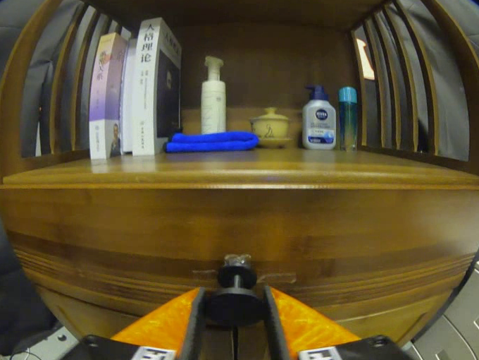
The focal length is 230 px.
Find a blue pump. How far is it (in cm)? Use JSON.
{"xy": [318, 121], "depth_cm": 37.4}
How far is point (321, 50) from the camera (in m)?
0.41
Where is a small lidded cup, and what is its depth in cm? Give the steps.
Location: (270, 126)
Opposite edges: (251, 129), (288, 126)
Apparent span = √((288 − 251)² + (129 − 126)²) = 37 px
Actual span ≈ 6.5 cm
Distance from the camera = focal length × actual span ÷ apparent span = 230 × 6.5 ÷ 37 = 40.4 cm
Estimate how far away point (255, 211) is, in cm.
13.9
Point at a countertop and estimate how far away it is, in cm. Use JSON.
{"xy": [248, 173], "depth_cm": 14.3}
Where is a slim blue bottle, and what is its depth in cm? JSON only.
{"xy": [348, 117], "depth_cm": 37.4}
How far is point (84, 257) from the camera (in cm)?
15.9
